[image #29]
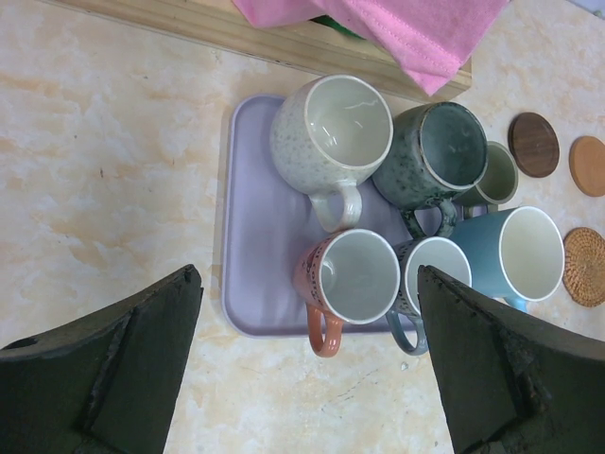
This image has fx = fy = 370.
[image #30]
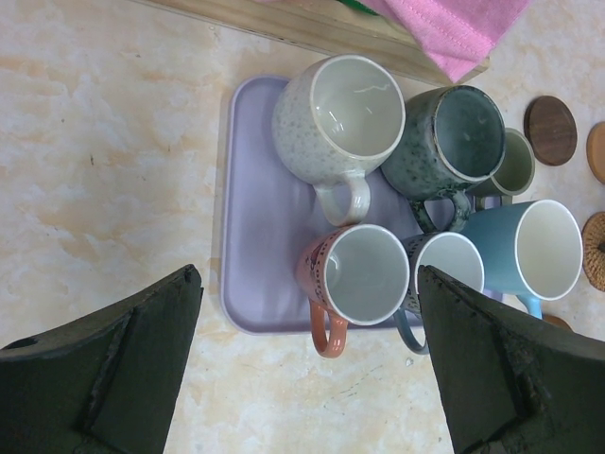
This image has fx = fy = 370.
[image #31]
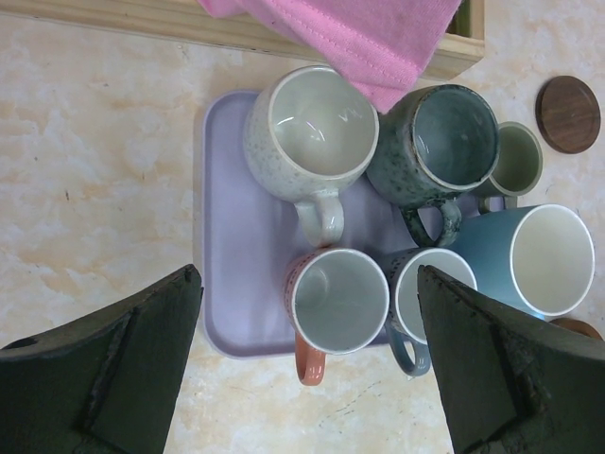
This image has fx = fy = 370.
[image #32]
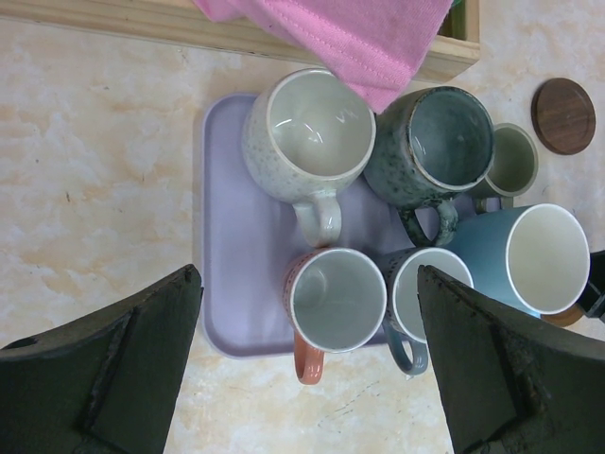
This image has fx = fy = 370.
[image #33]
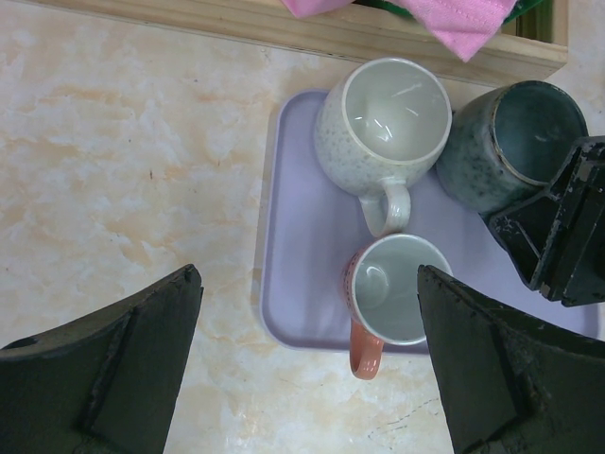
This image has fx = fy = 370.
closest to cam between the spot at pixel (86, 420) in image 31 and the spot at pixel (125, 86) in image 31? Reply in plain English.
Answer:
Between the spot at pixel (86, 420) in image 31 and the spot at pixel (125, 86) in image 31, the one closer to the camera is the spot at pixel (86, 420) in image 31.
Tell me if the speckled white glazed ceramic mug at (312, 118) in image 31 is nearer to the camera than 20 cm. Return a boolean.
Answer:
False
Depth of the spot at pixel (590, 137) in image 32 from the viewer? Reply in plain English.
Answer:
Seen from the camera, the spot at pixel (590, 137) in image 32 lies at a depth of 42.8 cm.
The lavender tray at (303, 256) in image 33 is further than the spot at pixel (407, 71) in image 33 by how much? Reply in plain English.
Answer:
The difference in camera distance, the lavender tray at (303, 256) in image 33 minus the spot at pixel (407, 71) in image 33, is 5.4 cm.
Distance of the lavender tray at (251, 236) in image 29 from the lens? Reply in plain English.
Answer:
From the lens, the lavender tray at (251, 236) in image 29 is about 33.2 cm away.
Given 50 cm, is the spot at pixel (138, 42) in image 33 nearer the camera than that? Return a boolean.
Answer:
True
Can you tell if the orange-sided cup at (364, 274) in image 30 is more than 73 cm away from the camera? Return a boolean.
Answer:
False
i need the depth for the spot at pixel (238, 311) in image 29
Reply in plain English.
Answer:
The estimated depth of the spot at pixel (238, 311) in image 29 from the camera is 32.1 cm.
